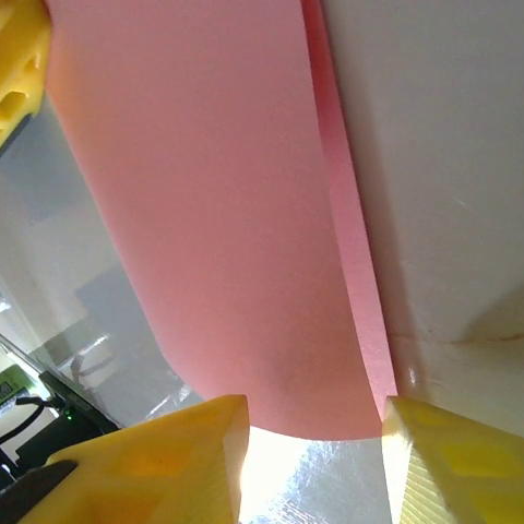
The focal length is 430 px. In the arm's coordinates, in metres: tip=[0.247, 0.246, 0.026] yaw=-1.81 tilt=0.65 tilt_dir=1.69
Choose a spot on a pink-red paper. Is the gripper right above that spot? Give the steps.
Pink-red paper: at (209, 144)
Going straight down, the gripper lands at: (351, 370)
Offset right in the picture ≈ -0.038 m
Offset up in the picture ≈ 0.048 m
Picture right, in the arm's axes = (cos(yaw), sin(yaw)) = (cos(-1.81), sin(-1.81)) = (-0.237, -0.972)
Picture up, in the arm's axes = (-sin(yaw), cos(yaw)) = (0.972, -0.237)
Move = offset right · picture right + offset up · picture up = -0.038 · (-0.237, -0.972) + 0.048 · (0.972, -0.237) = (0.056, 0.026) m
Goal = tip + move = (0.247, 0.246) + (0.056, 0.026) = (0.303, 0.272) m
Length of the move = √(0.056² + 0.026²) = 0.062 m
Lined up (within 0.02 m)? 0.062 ≥ 0.02, so no
